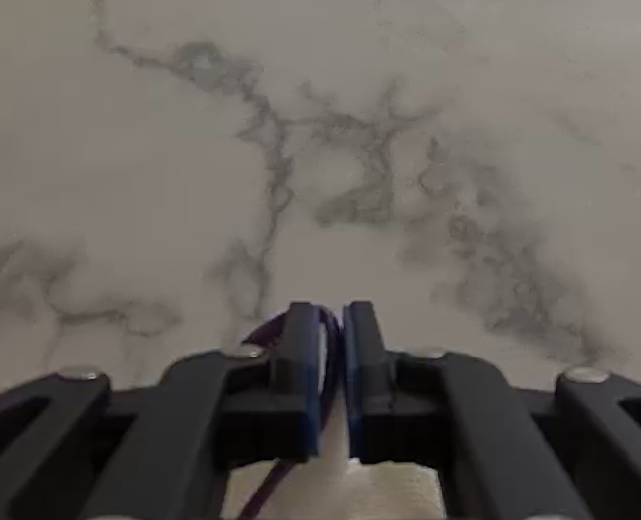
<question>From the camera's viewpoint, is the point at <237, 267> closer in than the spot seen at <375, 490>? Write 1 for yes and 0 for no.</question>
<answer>0</answer>
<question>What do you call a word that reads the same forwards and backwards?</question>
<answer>A palindrome</answer>
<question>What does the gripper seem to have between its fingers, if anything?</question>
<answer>A thin, dark purple cord-like strand</answer>
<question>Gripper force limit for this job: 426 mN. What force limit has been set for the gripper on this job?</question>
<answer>426 mN</answer>
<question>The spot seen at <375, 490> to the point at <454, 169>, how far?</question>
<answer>roughly 15.0cm</answer>
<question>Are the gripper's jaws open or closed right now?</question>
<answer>The gripper's jaws are closed or very nearly closed.</answer>
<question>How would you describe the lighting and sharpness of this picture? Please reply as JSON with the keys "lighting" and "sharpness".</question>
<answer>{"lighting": "dim", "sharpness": "slightly soft"}</answer>
